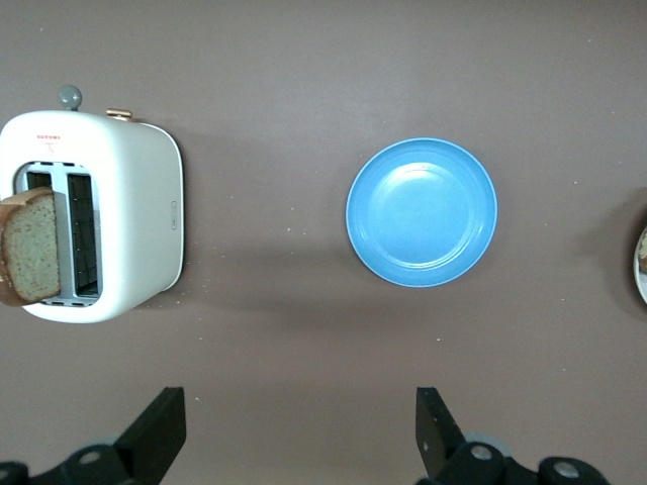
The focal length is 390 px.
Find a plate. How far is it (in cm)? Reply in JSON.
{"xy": [421, 206], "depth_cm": 53.2}
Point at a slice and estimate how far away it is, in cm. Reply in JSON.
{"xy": [30, 278], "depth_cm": 37.1}
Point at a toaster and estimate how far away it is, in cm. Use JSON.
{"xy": [111, 167], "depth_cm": 38.8}
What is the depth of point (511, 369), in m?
0.579
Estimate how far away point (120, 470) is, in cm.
9.7
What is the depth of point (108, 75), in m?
0.525
